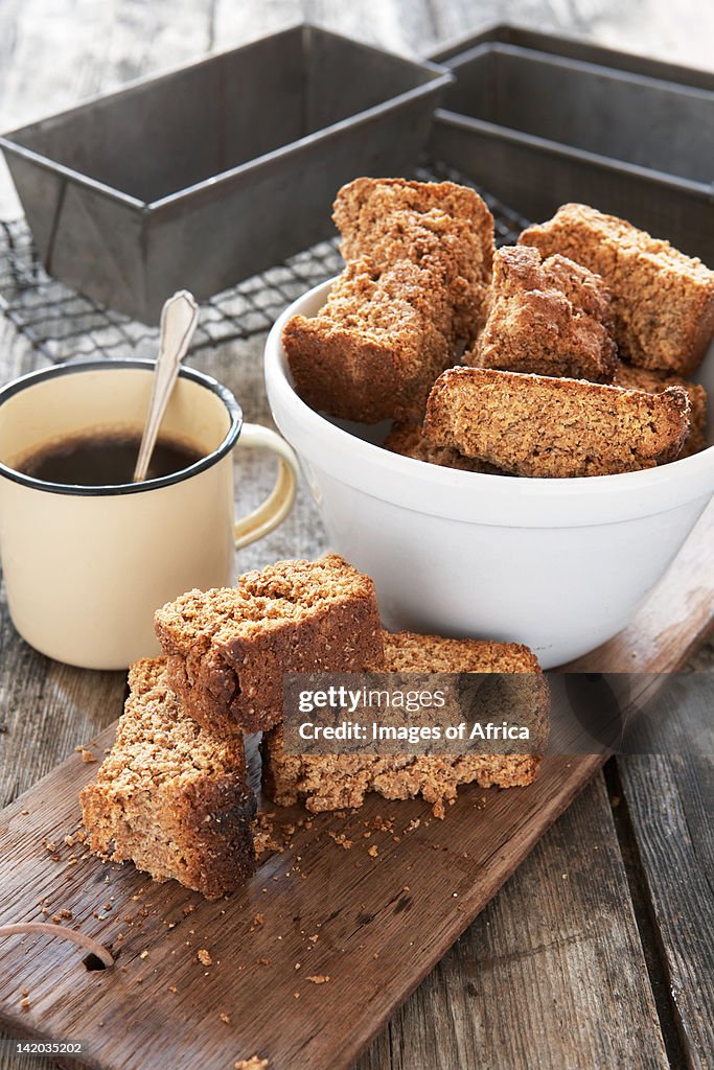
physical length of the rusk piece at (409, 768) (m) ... 0.09
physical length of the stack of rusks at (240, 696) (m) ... 0.14
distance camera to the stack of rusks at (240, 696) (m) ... 0.56
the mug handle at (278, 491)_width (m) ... 0.03
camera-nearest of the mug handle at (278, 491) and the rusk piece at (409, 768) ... rusk piece
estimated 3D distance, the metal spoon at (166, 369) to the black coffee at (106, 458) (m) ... 0.04
